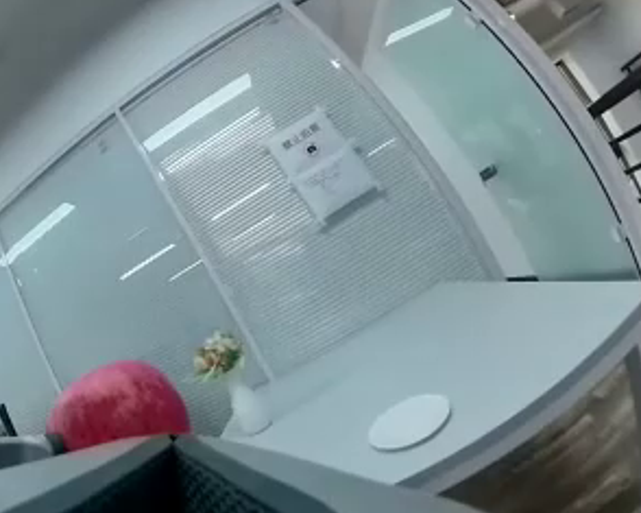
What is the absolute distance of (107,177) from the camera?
4.974 ft

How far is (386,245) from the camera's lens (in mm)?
1583

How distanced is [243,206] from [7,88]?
1.993 meters

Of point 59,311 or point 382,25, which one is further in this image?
point 382,25

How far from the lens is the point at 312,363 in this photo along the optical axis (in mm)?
1403

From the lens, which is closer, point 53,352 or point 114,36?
point 53,352

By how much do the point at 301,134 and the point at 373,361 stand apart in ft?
3.572

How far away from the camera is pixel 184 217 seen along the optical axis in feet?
5.022

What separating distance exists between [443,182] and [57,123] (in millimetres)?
2204

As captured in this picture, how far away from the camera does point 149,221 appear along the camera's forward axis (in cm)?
151.5

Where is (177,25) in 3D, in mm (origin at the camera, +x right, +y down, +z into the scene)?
(-732, -1423, 1644)

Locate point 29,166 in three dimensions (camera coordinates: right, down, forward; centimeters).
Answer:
(-176.0, -62.8, 148.8)

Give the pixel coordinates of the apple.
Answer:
(121, 402)

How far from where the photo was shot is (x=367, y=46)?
1.759 m

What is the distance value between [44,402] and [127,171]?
59.06 inches

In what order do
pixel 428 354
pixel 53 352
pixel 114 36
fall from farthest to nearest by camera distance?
pixel 114 36
pixel 53 352
pixel 428 354

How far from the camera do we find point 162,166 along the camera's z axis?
1546 mm

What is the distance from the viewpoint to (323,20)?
5.772ft
